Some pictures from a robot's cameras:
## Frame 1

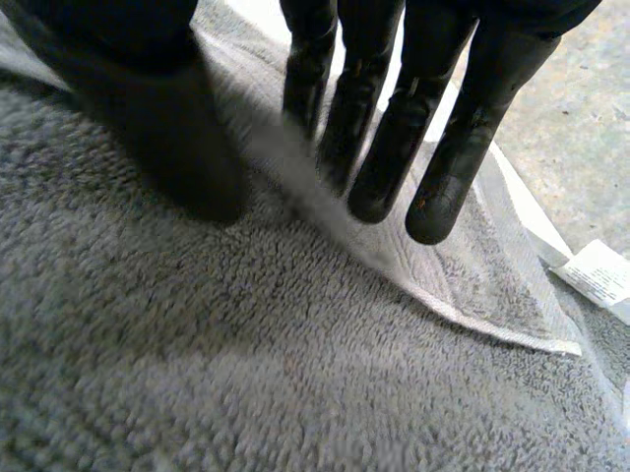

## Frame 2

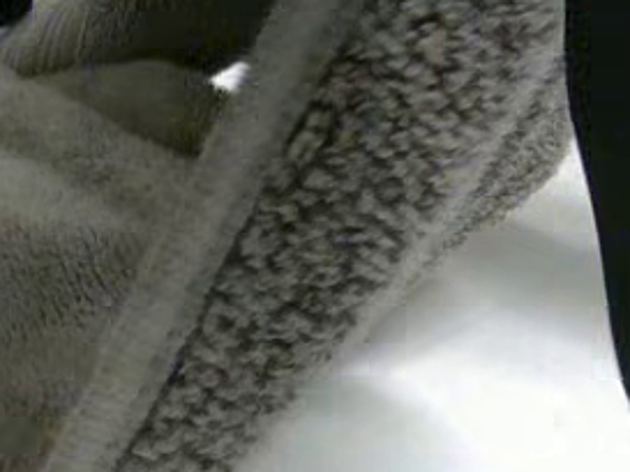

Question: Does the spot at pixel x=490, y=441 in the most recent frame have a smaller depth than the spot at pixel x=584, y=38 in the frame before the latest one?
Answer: yes

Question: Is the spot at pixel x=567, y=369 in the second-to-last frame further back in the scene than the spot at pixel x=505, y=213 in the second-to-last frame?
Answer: no

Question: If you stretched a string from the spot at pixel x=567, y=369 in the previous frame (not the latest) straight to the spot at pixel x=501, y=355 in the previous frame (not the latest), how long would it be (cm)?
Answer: 3.4 centimeters

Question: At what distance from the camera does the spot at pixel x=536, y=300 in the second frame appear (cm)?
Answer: 39.2 centimeters

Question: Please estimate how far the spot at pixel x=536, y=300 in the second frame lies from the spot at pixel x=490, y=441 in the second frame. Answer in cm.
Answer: 9.7 centimeters

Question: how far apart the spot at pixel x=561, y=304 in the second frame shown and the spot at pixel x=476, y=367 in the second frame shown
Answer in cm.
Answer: 6.5 centimeters

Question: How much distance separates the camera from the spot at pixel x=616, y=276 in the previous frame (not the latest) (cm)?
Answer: 26.8 centimeters

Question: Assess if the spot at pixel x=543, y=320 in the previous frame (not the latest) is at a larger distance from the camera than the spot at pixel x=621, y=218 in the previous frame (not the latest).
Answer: no

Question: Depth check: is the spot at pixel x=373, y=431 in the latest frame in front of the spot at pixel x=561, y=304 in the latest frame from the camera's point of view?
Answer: yes

